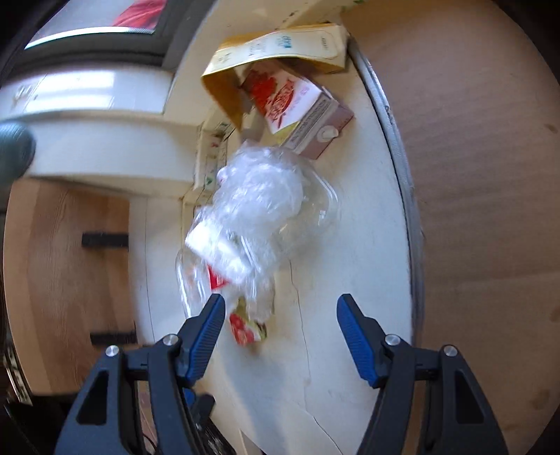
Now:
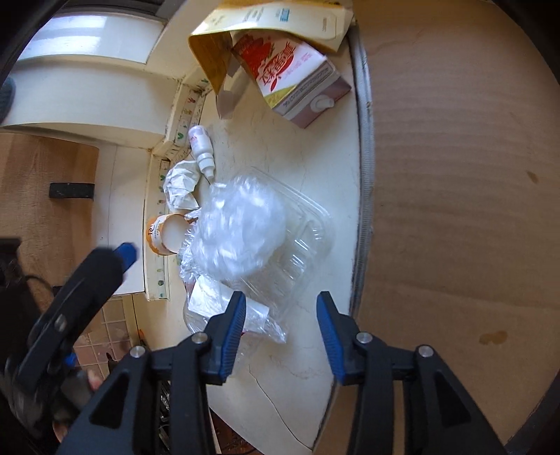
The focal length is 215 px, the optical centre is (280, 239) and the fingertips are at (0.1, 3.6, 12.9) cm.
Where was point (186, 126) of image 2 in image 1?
[213, 170]
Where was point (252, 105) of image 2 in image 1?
[269, 139]
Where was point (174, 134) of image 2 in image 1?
[202, 180]
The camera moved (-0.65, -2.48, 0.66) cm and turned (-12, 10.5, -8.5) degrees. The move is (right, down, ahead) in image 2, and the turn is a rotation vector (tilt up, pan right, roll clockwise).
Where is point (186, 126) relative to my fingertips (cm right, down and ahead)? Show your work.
Match in image 1: (213, 170)
Lens distortion: too large to triangulate
Depth ~ 24.6 cm
Right of the camera ~ -13.1 cm
Down from the camera ~ -15.7 cm
Offset = (right, down, depth) - fingertips = (-13.1, -15.7, 24.6) - (0.1, 3.6, 12.9) = (-13.2, -19.3, 11.7) cm
Is that point where the fingertips would close? no
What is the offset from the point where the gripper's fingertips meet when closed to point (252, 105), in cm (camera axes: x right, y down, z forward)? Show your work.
Match in image 1: (269, 139)
Lens distortion: too large to triangulate
Depth ~ 19.2 cm
Right of the camera ~ -3.0 cm
Down from the camera ~ -14.1 cm
Offset = (right, down, depth) - fingertips = (-3.0, -14.1, 19.2) - (0.1, 3.6, 12.9) = (-3.1, -17.7, 6.3) cm
Is that point where the fingertips would close? no
